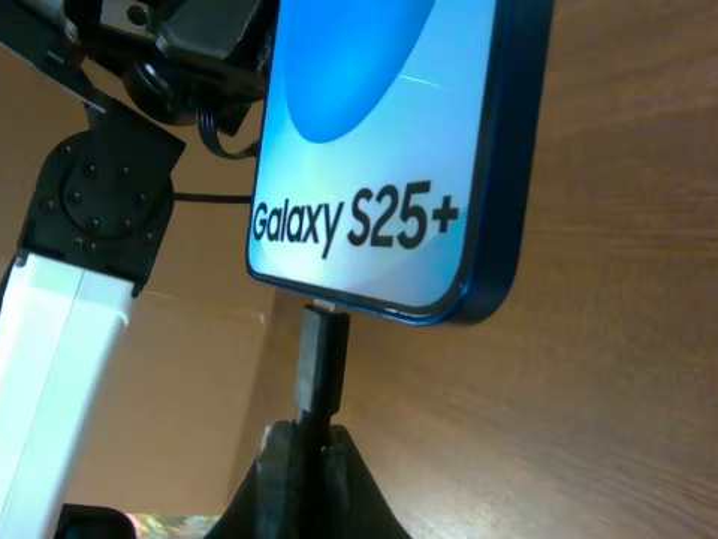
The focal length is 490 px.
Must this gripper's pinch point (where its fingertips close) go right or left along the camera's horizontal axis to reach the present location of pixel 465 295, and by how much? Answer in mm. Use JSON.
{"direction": "right", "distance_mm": 22}

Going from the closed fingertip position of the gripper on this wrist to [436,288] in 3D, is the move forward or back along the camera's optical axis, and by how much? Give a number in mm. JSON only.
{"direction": "back", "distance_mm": 27}

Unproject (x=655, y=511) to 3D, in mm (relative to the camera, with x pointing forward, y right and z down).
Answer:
(310, 181, 148)

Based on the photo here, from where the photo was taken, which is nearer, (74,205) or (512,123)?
(512,123)

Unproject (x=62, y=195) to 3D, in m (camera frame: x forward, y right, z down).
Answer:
(0.206, -0.133, -0.033)

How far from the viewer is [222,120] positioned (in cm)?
23.8

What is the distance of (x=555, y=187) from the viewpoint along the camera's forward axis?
0.43 metres

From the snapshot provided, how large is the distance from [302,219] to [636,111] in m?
0.38

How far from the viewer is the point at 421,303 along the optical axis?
0.227 ft

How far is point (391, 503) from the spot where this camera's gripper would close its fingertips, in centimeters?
47.1

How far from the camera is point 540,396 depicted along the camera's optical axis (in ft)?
1.30

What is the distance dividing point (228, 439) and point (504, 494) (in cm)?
63.5

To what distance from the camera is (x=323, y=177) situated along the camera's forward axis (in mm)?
92

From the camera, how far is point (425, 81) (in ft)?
0.24

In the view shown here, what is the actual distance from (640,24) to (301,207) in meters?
0.42

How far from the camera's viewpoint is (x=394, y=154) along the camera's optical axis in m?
0.08

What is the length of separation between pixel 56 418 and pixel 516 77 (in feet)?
0.86

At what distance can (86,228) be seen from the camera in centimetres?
21.3

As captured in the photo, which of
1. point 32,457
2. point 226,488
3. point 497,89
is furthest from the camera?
point 226,488

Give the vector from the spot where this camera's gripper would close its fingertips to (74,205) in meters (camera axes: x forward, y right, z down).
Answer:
(0.113, -0.120, -0.063)

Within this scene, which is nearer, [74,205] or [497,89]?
[497,89]

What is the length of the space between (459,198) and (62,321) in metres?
0.23

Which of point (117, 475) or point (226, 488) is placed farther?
point (226, 488)

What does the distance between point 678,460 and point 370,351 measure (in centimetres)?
35.6

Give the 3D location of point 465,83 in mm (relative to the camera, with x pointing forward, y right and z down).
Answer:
(68, 15, -26)

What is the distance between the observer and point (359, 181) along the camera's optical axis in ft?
0.27

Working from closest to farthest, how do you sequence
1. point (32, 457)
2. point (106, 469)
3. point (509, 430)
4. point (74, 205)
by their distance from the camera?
point (74, 205) < point (32, 457) < point (509, 430) < point (106, 469)
